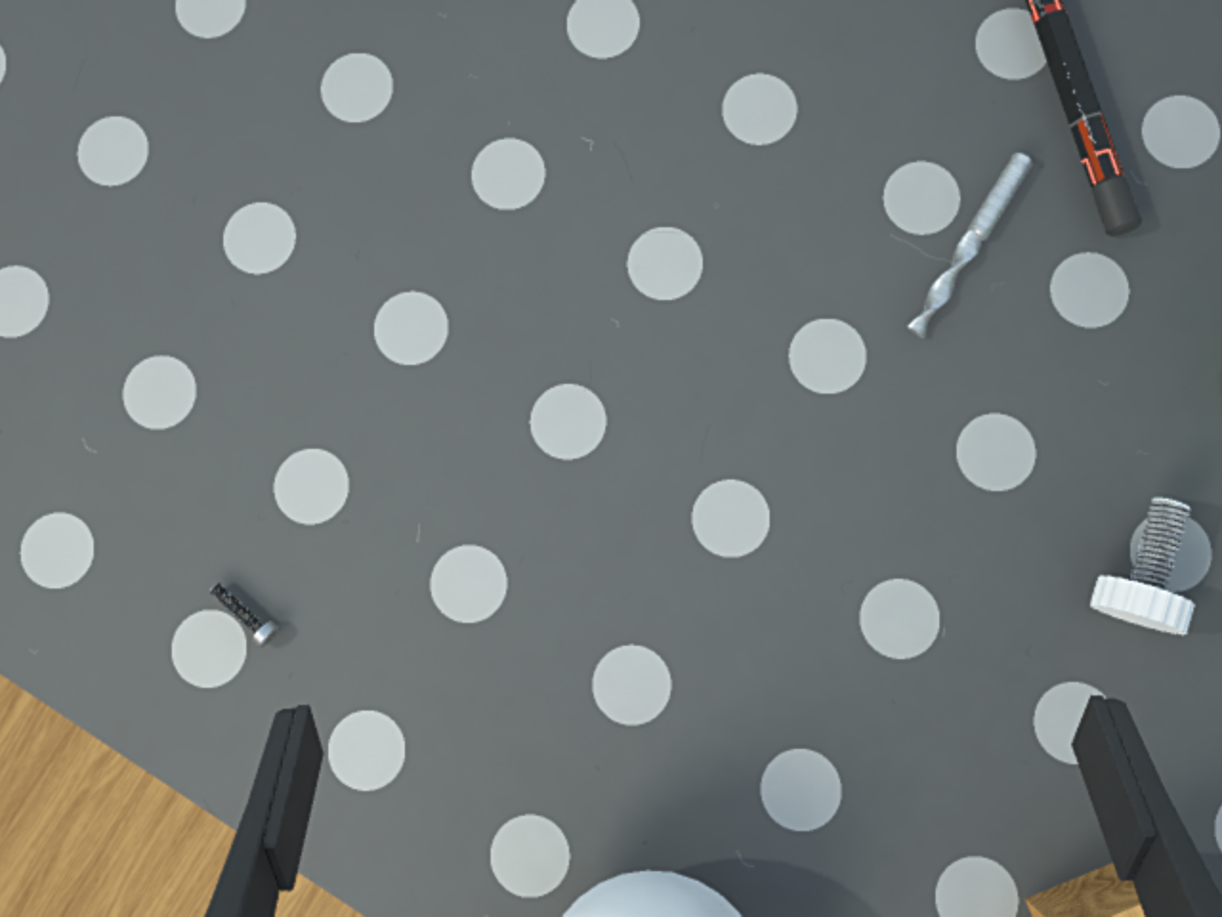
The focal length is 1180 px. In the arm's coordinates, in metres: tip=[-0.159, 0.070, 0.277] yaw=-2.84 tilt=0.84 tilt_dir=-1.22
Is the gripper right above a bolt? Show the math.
Bolt: pixel (1150, 575)
Going straight down, the gripper lands at: (695, 655)
Error right in the picture ≈ 0.118 m
Error up in the picture ≈ 0.020 m
Picture right, in the arm's axes = (cos(yaw), sin(yaw)) = (cos(-2.84), sin(-2.84)) = (-0.955, -0.297)
Picture up, in the arm's axes = (-sin(yaw), cos(yaw)) = (0.297, -0.955)
Move = error right · picture right + error up · picture up = 0.118 · (-0.955, -0.297) + 0.020 · (0.297, -0.955) = (-0.107, -0.054) m
Goal = tip + move = (-0.159, 0.070) + (-0.107, -0.054) = (-0.266, 0.016) m
Length of the move = √((-0.107)² + (-0.054)²) = 0.120 m
Lined up (within 0.02 m)? 0.120 ≥ 0.02, so no
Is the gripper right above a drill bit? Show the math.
Drill bit: pixel (974, 237)
Going straight down, the gripper lands at: (695, 655)
Error right in the picture ≈ 0.080 m
Error up in the picture ≈ 0.115 m
Picture right, in the arm's axes = (cos(yaw), sin(yaw)) = (cos(-2.84), sin(-2.84)) = (-0.955, -0.297)
Picture up, in the arm's axes = (-sin(yaw), cos(yaw)) = (0.297, -0.955)
Move = error right · picture right + error up · picture up = 0.080 · (-0.955, -0.297) + 0.115 · (0.297, -0.955) = (-0.042, -0.134) m
Goal = tip + move = (-0.159, 0.070) + (-0.042, -0.134) = (-0.201, -0.064) m
Length of the move = √((-0.042)² + (-0.134)²) = 0.140 m
Lined up (within 0.02 m)? 0.140 ≥ 0.02, so no
